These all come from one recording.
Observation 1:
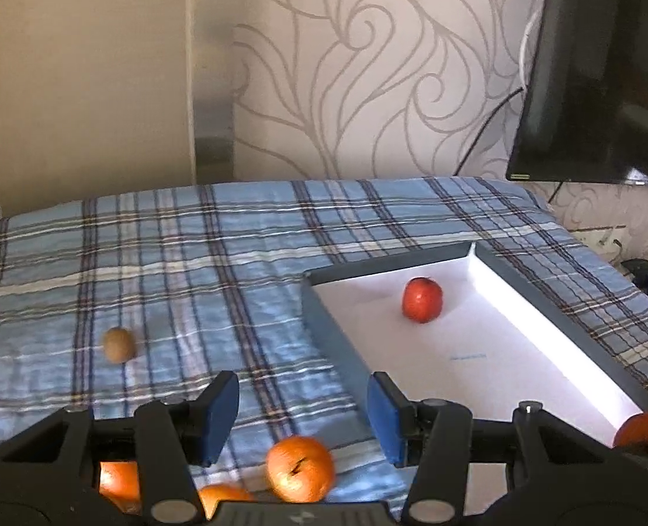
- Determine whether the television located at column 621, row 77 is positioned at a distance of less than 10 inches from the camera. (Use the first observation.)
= no
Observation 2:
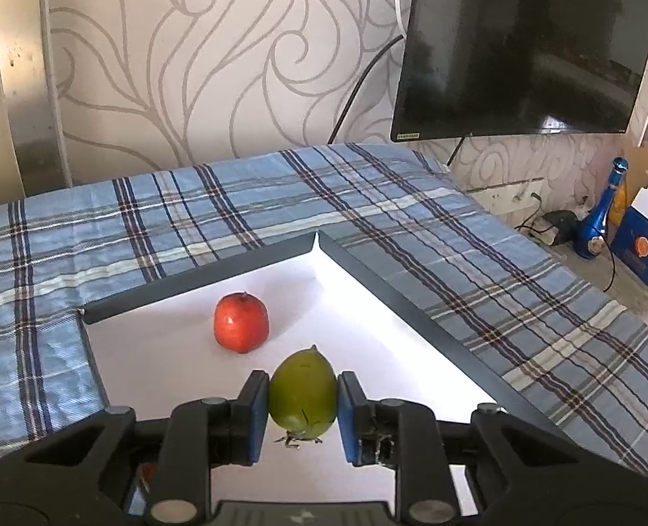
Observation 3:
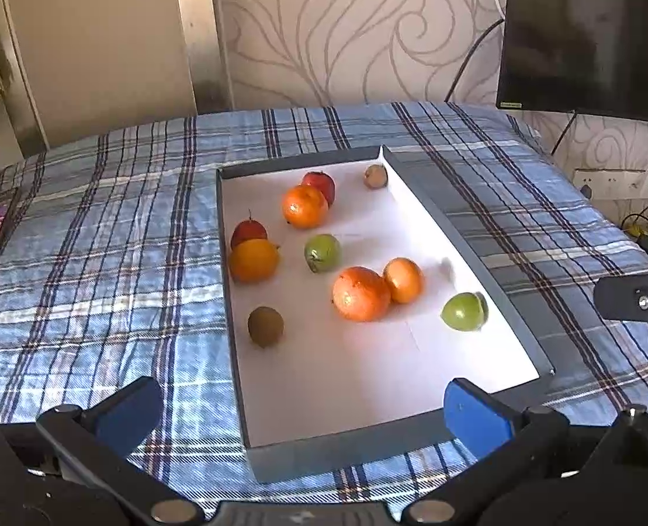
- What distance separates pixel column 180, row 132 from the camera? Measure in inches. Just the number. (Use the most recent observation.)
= 21.4
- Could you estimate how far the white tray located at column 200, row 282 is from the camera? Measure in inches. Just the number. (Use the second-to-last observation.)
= 10.5
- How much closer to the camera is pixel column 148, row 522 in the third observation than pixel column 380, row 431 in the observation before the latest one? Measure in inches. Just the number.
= 1.9
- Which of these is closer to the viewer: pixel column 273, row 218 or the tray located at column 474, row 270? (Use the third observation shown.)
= tray located at column 474, row 270
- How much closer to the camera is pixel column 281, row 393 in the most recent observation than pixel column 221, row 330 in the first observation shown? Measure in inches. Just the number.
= 2.2
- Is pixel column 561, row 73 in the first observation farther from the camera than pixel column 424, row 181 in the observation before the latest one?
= yes
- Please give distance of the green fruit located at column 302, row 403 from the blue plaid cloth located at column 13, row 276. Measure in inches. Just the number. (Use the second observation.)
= 11.5
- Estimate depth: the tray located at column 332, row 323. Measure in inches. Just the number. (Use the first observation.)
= 10.9
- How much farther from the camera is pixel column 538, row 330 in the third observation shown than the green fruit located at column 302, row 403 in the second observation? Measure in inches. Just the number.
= 6.2
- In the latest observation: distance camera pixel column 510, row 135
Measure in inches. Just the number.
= 21.5
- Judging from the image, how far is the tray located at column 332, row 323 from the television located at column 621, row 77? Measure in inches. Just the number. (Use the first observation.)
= 30.5
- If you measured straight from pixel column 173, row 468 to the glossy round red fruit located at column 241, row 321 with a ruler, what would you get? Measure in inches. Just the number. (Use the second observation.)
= 7.0
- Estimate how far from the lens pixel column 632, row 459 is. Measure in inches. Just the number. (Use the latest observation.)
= 2.6
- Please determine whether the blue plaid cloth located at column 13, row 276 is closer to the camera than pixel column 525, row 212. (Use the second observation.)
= yes
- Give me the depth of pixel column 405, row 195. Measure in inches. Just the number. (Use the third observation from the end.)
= 20.9
